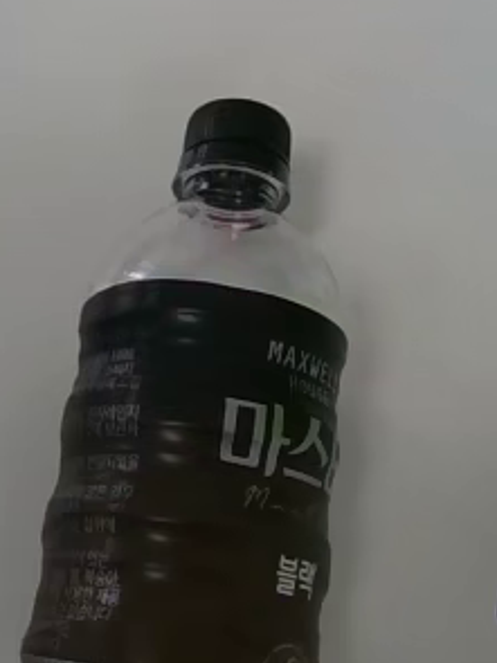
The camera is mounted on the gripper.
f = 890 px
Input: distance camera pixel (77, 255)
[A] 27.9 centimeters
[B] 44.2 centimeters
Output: A
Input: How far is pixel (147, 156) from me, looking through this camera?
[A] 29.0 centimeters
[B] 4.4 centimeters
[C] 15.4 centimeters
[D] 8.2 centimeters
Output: A
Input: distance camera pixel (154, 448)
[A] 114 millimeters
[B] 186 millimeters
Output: B
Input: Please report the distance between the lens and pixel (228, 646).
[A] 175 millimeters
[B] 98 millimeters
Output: A
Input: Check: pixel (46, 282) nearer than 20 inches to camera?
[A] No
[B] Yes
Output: B
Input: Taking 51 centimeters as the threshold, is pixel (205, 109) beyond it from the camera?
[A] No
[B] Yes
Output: A
